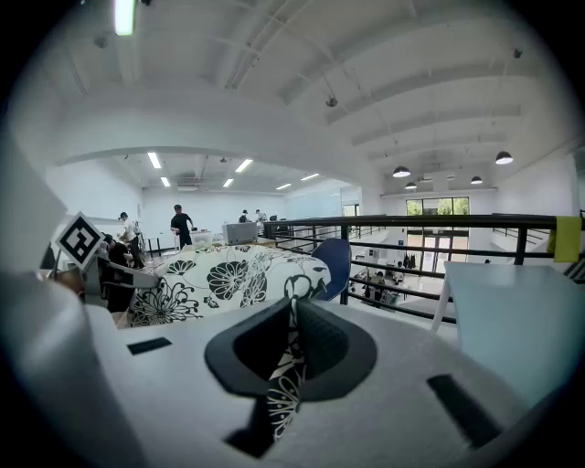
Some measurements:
the spot at pixel (361, 142) camera range	3.8 meters
camera-nearest of the spot at pixel (366, 224) and the spot at pixel (249, 231)	The spot at pixel (366, 224)
the spot at pixel (366, 224) to the spot at pixel (351, 144) straight line	4.4 meters
depth order the spot at pixel (351, 144) vs the spot at pixel (211, 149) - farther	The spot at pixel (351, 144)
depth to the spot at pixel (401, 253)	6.6 meters
the spot at pixel (243, 242) distance from viewpoint	1.8 meters
